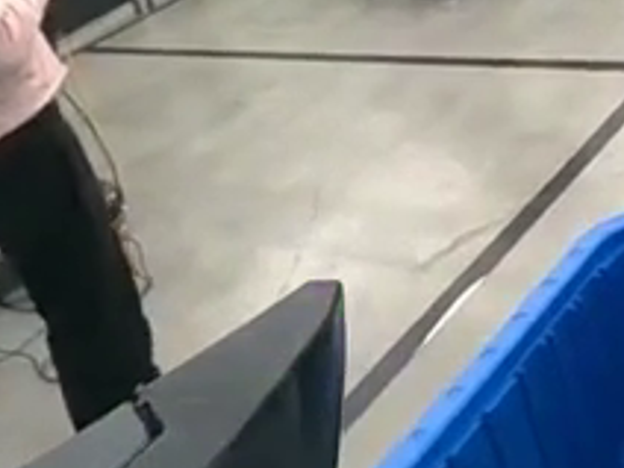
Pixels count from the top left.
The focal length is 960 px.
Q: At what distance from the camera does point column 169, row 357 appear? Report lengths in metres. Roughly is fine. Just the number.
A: 2.6
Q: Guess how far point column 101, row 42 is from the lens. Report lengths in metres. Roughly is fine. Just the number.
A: 5.4
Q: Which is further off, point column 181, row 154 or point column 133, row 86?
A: point column 133, row 86
